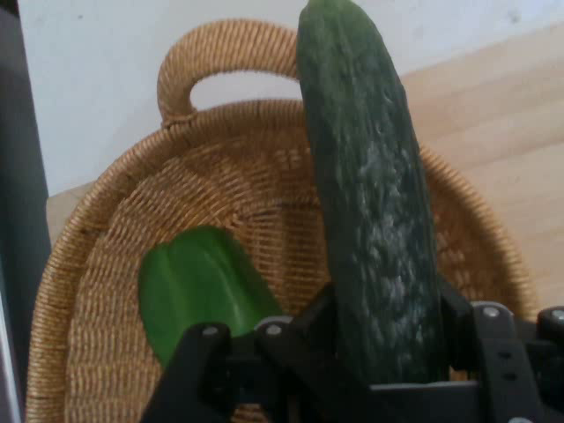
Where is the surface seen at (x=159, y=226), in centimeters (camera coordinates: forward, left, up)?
(32.9, 7.6, -0.9)

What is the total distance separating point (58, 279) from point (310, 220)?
150mm

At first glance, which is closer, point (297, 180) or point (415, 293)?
point (415, 293)

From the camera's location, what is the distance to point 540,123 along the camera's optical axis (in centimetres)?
30.4

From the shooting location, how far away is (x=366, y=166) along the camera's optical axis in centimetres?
14.7

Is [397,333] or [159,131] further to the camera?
[159,131]

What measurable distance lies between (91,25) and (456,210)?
11.62 inches

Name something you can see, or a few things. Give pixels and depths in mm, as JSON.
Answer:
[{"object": "cucumber", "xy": [374, 203], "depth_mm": 146}, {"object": "green pepper", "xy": [204, 285], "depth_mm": 285}]

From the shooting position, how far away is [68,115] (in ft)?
1.27

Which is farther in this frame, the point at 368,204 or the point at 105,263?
the point at 105,263

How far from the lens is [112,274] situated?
0.32 m

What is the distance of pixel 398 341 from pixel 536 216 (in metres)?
0.20

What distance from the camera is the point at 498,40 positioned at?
0.31 meters

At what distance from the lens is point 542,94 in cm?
30.5

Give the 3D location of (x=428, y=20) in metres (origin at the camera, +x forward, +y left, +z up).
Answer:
(0.325, -0.088, 0.115)

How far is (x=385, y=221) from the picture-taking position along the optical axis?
5.72 inches

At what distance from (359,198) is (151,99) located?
262mm

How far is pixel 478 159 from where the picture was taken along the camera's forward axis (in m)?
0.31
